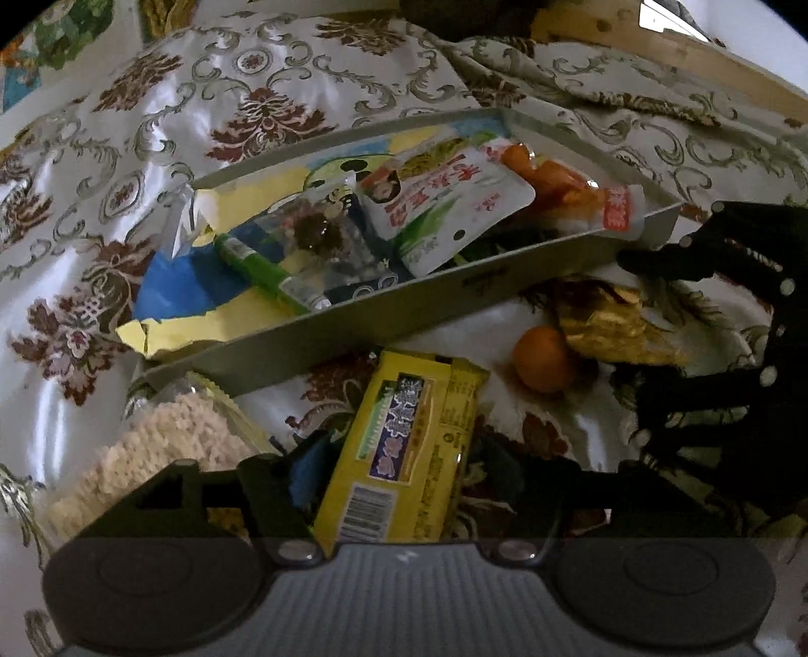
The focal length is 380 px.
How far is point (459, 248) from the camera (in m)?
0.192
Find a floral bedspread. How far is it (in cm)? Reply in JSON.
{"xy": [228, 90], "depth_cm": 38.3}
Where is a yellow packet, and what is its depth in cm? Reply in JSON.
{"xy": [402, 459], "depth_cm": 14.3}
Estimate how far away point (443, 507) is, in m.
0.130
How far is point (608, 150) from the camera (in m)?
0.322
